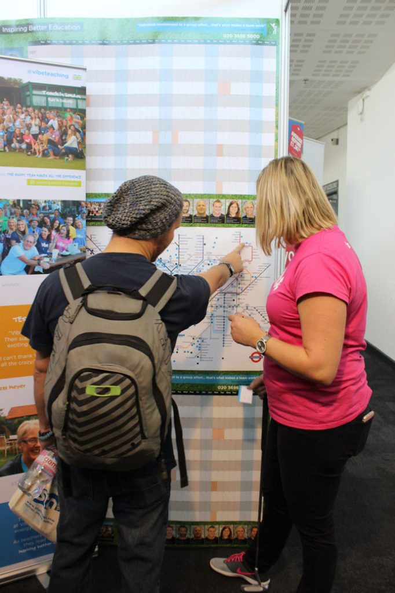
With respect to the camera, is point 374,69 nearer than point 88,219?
No

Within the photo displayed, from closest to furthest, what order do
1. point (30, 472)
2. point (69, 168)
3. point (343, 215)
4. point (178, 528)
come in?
point (30, 472)
point (69, 168)
point (178, 528)
point (343, 215)

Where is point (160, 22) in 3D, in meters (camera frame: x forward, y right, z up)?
(1.58, -0.15, 1.08)

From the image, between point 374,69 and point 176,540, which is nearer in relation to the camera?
point 176,540

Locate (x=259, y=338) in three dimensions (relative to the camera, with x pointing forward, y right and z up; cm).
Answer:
(114, 17, -12)

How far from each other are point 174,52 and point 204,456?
5.53 feet

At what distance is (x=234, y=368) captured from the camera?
5.70 ft

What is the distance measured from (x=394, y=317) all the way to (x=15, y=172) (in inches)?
168

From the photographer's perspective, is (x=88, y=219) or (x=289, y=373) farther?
(x=88, y=219)

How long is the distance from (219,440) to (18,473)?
82 centimetres

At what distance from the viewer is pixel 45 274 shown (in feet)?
4.99

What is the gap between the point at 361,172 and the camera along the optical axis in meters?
5.47

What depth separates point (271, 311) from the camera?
1.18 m

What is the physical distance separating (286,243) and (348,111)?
554 centimetres

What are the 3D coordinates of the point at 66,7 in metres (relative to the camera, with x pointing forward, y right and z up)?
(1.59, -0.52, 1.14)

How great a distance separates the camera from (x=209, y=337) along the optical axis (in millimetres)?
1715

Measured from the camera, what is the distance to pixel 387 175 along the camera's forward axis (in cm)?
464

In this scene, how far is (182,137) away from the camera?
163 centimetres

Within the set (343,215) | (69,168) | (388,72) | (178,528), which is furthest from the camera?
(343,215)

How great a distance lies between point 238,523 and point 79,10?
227 cm

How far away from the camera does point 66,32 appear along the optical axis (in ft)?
5.23

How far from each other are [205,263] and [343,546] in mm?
1477

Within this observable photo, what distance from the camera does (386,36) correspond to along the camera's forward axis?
369 cm
